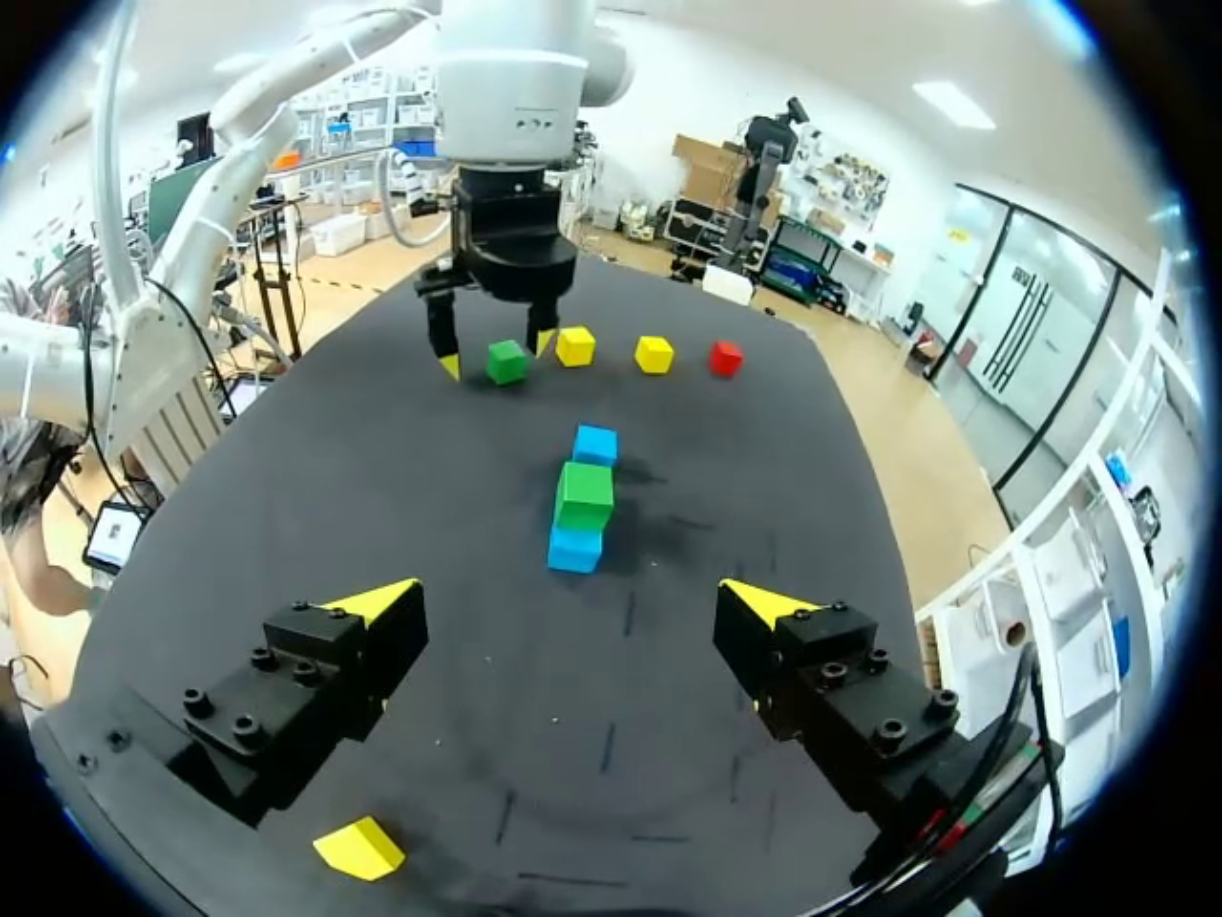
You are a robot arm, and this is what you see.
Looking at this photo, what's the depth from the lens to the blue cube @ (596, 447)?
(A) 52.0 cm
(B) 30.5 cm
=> B
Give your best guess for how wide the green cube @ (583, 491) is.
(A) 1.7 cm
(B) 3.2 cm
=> B
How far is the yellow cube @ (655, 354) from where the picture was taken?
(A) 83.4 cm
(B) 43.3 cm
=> B
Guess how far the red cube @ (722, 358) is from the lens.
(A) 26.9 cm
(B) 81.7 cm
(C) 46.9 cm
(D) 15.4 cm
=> C
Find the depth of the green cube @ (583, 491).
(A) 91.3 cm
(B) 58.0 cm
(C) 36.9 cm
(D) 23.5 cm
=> D
